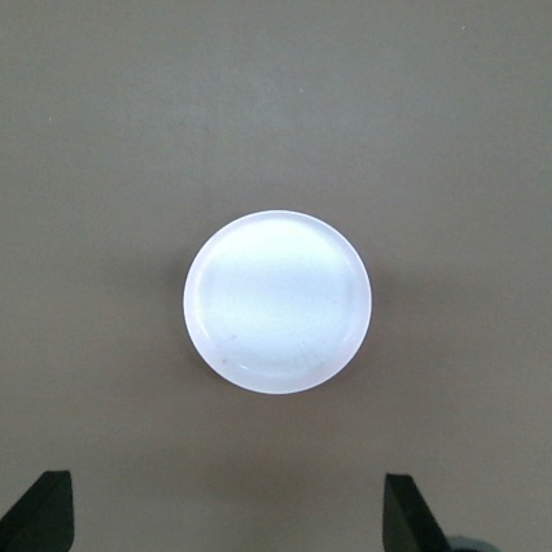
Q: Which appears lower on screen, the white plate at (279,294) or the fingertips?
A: the fingertips
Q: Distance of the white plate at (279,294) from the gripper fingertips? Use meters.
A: 0.378 m
